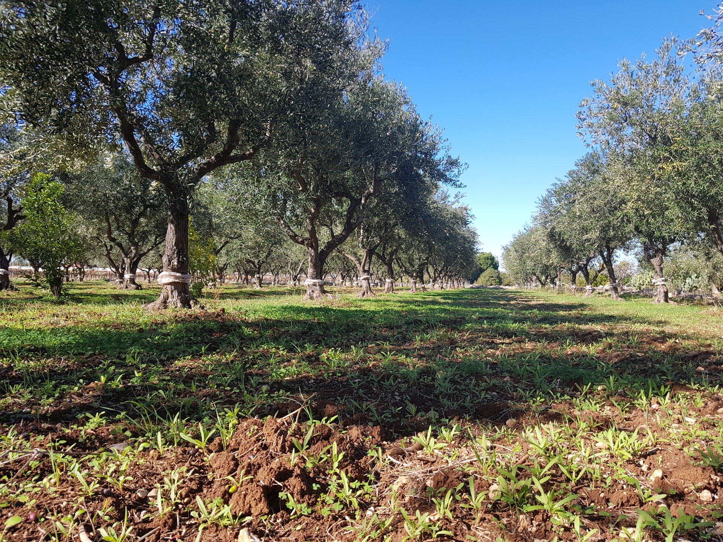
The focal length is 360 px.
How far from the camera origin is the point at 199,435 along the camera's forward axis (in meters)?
3.33

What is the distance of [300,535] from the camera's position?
86.7 inches

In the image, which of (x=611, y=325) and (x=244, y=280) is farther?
(x=244, y=280)

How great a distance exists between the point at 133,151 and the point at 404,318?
9.52m

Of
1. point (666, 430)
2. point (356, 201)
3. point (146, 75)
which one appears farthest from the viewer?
point (356, 201)

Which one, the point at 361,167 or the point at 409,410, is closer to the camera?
the point at 409,410

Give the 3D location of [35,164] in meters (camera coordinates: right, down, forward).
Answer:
(-10.00, -3.27, 10.93)

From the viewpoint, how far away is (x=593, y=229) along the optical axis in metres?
23.5

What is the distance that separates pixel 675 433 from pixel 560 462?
146 cm

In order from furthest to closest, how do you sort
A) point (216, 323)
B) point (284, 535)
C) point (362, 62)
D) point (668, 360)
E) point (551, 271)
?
point (551, 271) > point (362, 62) > point (216, 323) > point (668, 360) > point (284, 535)

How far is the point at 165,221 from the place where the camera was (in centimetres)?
2641

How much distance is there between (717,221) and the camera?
15.2 meters

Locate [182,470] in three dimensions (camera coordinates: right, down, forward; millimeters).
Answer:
(-1371, 1526, 2725)

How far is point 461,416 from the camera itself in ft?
13.2

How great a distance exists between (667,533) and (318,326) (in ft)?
27.0

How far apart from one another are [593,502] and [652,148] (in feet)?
65.9

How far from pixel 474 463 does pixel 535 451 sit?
1.79ft

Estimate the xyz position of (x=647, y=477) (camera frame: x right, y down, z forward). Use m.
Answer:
(2.14, 1.55, 2.67)

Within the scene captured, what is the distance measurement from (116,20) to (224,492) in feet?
32.1

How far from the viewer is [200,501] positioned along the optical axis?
2332 mm

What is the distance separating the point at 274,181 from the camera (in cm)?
1578

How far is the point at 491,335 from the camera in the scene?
9.41 m

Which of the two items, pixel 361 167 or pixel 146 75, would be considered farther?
pixel 361 167
